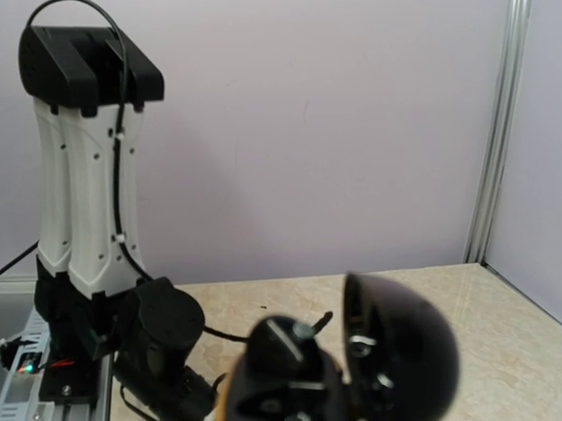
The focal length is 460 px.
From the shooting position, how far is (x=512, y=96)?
837 mm

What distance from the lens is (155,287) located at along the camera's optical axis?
1.244 ft

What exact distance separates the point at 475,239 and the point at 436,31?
44.7 cm

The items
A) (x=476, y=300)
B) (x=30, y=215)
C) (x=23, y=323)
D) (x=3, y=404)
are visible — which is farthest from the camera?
(x=476, y=300)

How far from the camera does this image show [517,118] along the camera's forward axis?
838mm

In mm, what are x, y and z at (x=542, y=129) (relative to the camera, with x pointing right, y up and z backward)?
(484, 150, -774)

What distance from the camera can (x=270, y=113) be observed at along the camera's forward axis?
2.463ft

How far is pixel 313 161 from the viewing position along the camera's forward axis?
802mm

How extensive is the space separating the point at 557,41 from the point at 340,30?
1.295 feet

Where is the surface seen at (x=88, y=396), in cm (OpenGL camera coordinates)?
(-22.0, -21.2, -48.0)

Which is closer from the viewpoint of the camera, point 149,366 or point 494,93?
point 149,366

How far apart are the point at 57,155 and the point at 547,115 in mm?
794

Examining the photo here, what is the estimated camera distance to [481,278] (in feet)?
2.787

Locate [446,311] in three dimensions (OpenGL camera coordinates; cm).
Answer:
(27.6, -16.9, -73.2)

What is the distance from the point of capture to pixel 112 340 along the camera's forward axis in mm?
413

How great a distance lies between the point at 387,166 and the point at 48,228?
600 mm

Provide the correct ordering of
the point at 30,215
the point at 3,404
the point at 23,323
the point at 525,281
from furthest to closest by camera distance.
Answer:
the point at 525,281, the point at 30,215, the point at 23,323, the point at 3,404

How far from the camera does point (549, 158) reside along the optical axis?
0.764 m

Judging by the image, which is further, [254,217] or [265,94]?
[254,217]

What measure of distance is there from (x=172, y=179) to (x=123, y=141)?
0.374 meters

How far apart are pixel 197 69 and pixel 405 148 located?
0.407 metres

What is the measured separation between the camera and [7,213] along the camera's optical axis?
688 mm
